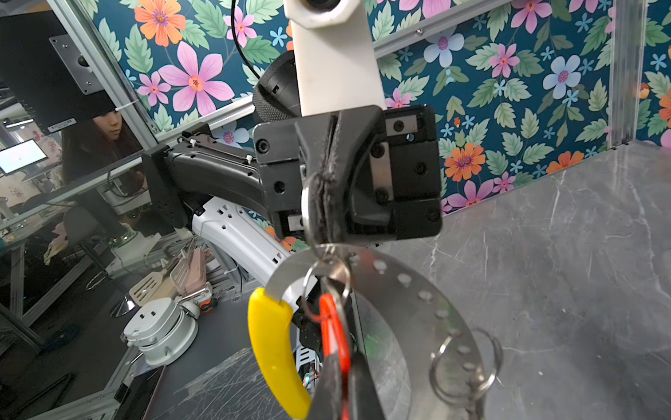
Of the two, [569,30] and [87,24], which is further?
[569,30]

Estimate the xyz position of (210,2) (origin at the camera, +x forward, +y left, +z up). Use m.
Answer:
(0.556, 0.234, 0.367)

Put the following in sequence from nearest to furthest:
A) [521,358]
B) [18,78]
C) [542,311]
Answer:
[521,358]
[542,311]
[18,78]

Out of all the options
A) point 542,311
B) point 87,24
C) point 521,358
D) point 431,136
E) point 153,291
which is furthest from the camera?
point 153,291

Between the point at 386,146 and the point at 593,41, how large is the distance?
0.789 meters

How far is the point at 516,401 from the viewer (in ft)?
1.235

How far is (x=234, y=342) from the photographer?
25.18 inches

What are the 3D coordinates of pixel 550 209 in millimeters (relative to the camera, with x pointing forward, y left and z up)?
(602, -440, 2)

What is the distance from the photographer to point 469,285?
0.535 m

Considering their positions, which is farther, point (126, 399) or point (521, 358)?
point (126, 399)

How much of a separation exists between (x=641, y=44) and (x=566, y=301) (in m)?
0.577

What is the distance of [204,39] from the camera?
0.579 meters

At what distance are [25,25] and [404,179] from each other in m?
0.845

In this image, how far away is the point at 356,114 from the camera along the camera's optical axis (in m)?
0.144

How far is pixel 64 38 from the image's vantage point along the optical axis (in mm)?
638

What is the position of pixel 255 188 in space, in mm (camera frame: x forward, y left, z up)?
(317, 83, 22)

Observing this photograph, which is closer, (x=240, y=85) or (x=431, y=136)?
(x=431, y=136)

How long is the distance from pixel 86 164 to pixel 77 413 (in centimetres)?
50.5

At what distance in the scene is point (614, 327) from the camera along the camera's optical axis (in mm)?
394

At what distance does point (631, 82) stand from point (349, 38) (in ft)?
2.789

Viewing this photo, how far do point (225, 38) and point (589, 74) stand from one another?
0.809 metres

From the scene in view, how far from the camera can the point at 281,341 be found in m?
0.117

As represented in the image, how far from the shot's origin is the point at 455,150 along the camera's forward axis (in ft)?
2.382
